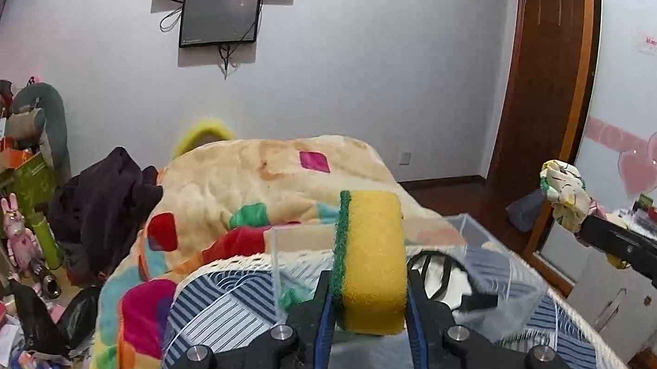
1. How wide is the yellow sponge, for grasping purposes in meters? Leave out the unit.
0.028
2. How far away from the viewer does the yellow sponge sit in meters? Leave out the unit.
0.110
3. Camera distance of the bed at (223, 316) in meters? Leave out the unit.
0.251
